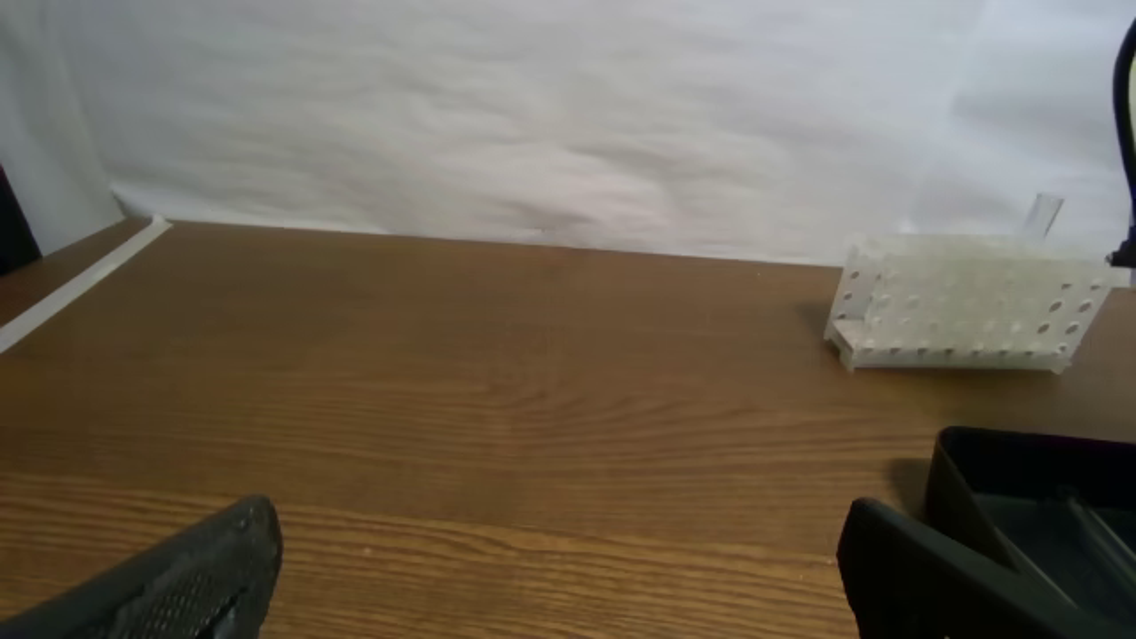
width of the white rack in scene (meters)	0.100
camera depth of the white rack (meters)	0.423
